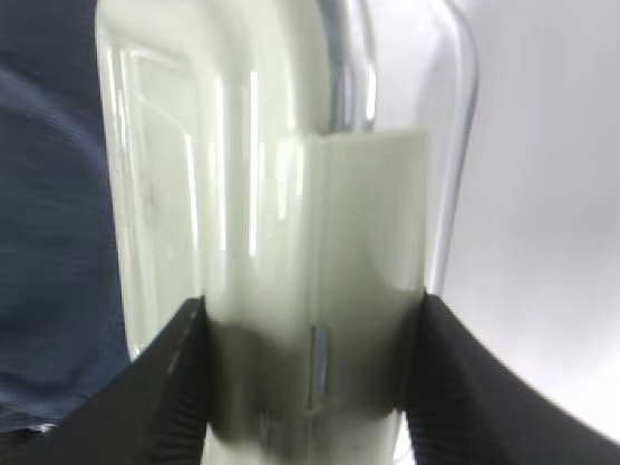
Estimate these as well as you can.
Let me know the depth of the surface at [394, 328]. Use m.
Maybe 0.102 m.
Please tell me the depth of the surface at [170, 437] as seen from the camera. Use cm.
Roughly 7.5 cm from the viewpoint.
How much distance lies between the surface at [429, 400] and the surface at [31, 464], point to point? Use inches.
roughly 2.3 in
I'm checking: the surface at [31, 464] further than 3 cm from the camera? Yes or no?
yes
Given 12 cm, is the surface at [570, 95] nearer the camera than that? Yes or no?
no
